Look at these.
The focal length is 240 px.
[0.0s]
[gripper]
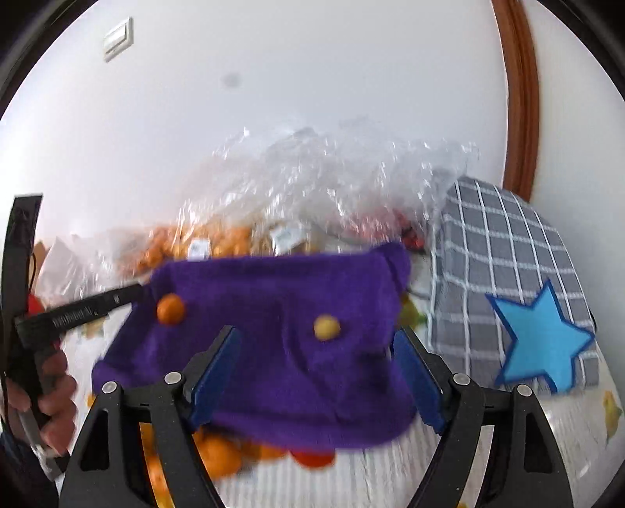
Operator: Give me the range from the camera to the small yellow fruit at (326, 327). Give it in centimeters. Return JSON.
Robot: {"value_cm": 22.9}
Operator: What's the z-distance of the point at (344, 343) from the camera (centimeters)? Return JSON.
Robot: {"value_cm": 22.9}
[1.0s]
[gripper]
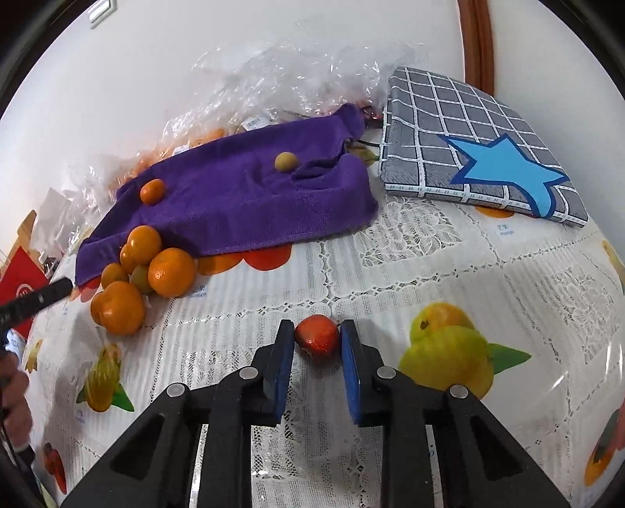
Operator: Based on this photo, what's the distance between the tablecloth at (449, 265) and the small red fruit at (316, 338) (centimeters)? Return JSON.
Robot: {"value_cm": 10.0}
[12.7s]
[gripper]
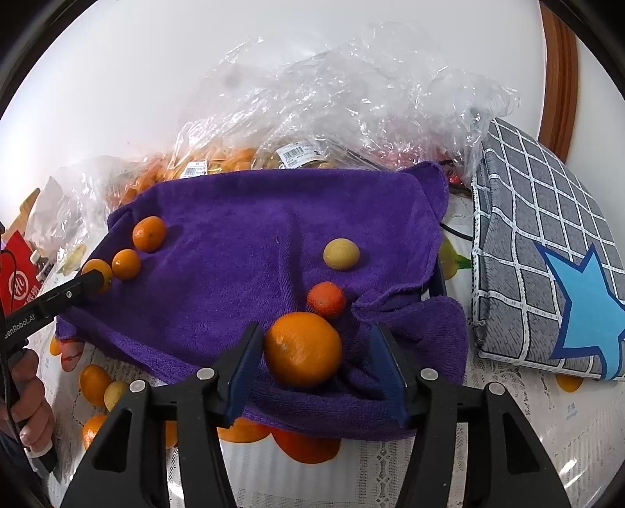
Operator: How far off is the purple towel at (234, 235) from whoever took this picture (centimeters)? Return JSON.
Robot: {"value_cm": 21.9}
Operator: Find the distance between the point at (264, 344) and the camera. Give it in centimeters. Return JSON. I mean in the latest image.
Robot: {"value_cm": 11.4}
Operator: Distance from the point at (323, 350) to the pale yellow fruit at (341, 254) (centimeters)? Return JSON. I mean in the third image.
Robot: {"value_cm": 7.6}
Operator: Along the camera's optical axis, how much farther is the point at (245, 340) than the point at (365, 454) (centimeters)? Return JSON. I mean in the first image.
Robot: {"value_cm": 10.0}
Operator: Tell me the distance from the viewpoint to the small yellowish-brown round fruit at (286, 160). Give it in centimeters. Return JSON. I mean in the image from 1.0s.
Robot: {"value_cm": 23.8}
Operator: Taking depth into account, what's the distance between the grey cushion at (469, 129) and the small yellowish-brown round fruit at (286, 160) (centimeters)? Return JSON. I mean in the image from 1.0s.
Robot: {"value_cm": 23.5}
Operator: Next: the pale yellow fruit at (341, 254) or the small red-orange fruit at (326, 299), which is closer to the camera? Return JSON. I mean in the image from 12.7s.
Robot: {"value": "small red-orange fruit"}
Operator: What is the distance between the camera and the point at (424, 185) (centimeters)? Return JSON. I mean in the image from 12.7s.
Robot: {"value_cm": 20.6}
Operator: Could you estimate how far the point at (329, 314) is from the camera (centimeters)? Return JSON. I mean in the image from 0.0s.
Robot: {"value_cm": 26.3}
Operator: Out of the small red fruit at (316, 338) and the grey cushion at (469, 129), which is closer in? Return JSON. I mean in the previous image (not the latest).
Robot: {"value": "small red fruit"}
